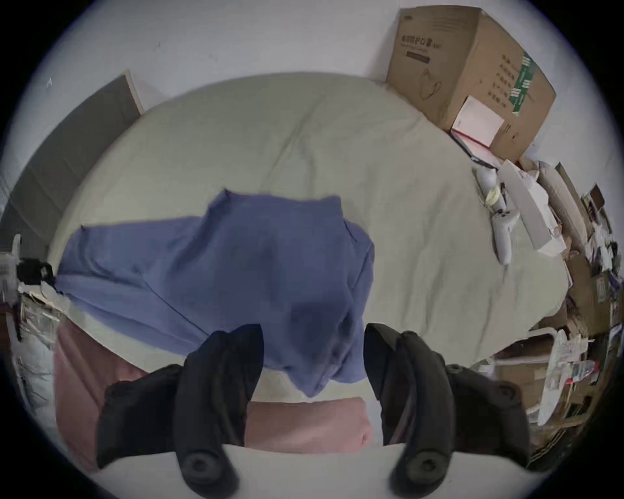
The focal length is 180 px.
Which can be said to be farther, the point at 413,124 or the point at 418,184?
the point at 413,124

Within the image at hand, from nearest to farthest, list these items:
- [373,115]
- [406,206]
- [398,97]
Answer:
[406,206] → [373,115] → [398,97]

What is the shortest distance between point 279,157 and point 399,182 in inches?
7.79

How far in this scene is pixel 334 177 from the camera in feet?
0.840

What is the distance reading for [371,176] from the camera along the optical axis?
0.861 feet

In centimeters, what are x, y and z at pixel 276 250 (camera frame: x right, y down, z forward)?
(-3.7, 0.0, 19.1)

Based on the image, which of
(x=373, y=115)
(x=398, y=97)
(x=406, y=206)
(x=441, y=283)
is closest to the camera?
(x=441, y=283)

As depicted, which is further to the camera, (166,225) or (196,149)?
(196,149)

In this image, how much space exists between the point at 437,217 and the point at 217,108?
2.050 ft

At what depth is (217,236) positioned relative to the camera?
0.196 meters

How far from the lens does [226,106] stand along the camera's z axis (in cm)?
40.3

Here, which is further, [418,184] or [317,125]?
[317,125]

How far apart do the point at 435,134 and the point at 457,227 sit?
0.345m

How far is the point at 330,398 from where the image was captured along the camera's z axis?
0.463 ft

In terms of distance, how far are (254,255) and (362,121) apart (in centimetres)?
38.6

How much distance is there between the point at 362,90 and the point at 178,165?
655 mm

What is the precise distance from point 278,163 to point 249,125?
17.4cm

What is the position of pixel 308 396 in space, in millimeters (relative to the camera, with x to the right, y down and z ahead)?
(-3, 138, 138)

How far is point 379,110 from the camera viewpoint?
40.1cm

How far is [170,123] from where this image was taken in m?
0.391

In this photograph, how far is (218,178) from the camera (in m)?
0.253

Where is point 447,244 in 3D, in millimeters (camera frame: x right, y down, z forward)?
(191, -7, 216)

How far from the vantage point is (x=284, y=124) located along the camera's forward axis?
33.0 centimetres
